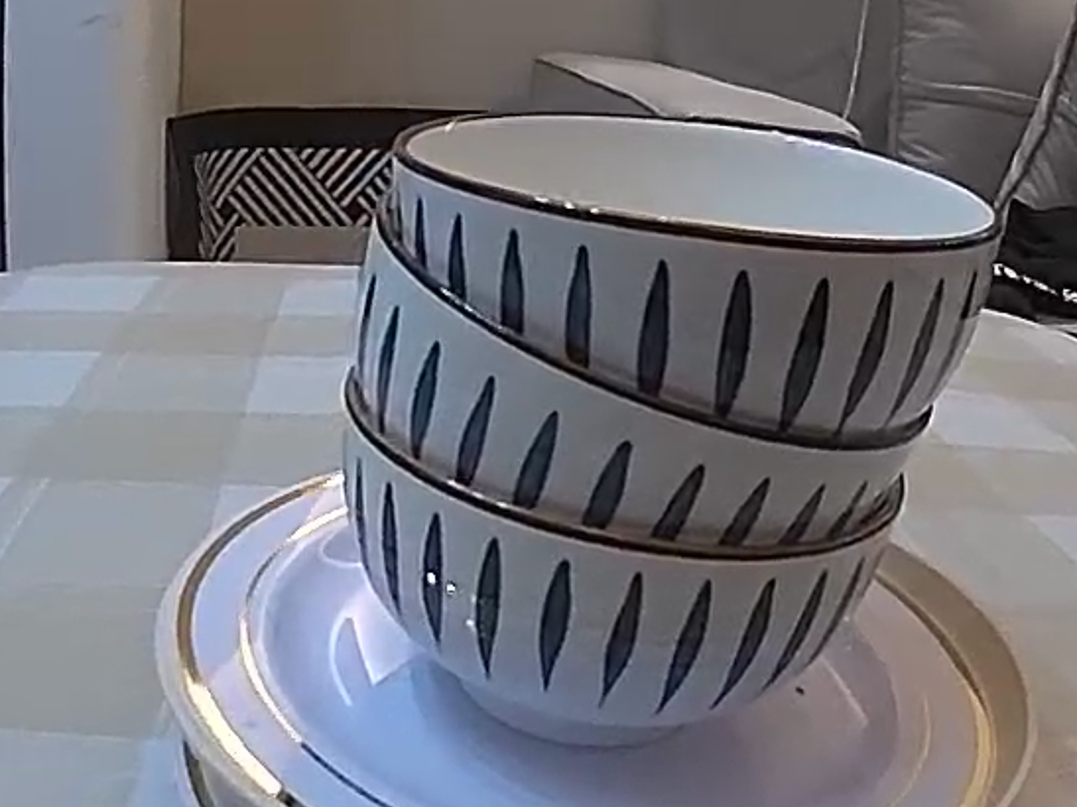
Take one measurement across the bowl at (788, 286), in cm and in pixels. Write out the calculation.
Physical size ≈ 9.9 cm
Edges: (389, 218), (975, 319)
Size in pixels = √((975 − 389)² + (319 − 218)²) = 595 px
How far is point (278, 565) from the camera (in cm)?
28.0
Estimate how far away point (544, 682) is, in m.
0.213
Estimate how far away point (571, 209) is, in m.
0.172
